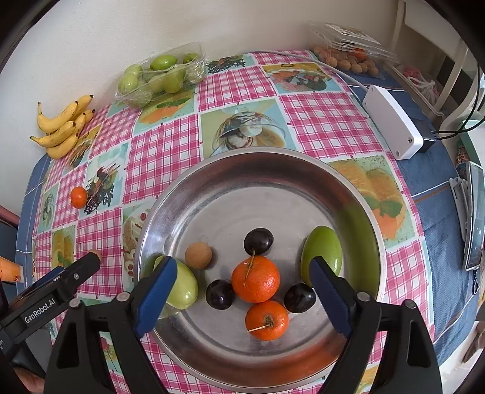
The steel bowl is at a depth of 6.5 inches.
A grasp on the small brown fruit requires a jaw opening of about 1.1 inches.
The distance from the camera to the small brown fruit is 6.5 inches.
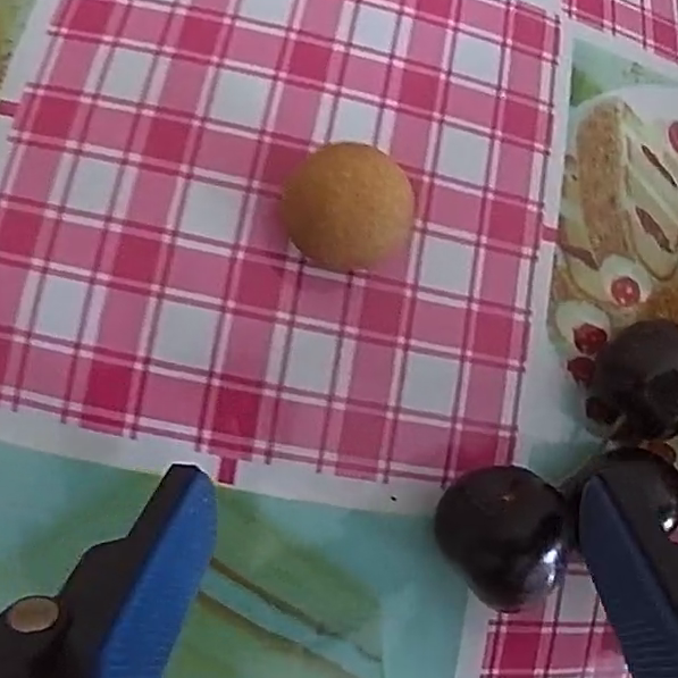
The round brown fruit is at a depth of 5.1 inches.
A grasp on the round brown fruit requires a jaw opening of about 1.0 inches.
